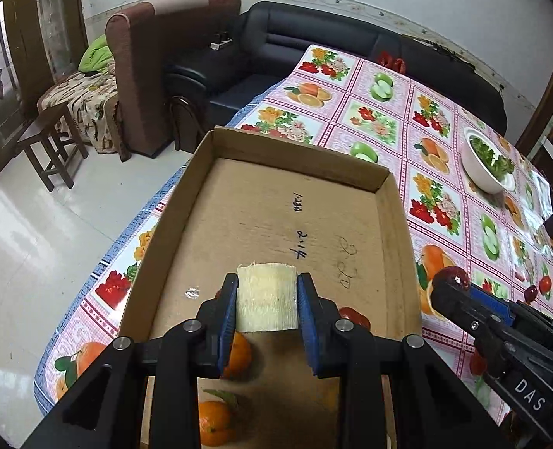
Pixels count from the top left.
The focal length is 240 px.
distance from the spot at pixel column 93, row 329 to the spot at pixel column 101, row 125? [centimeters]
About 152.4 cm.
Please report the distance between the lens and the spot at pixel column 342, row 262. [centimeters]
The depth is 20.9 cm.
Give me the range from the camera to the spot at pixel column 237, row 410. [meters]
I'd say 0.128 m.
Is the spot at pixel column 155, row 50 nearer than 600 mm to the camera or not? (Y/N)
N
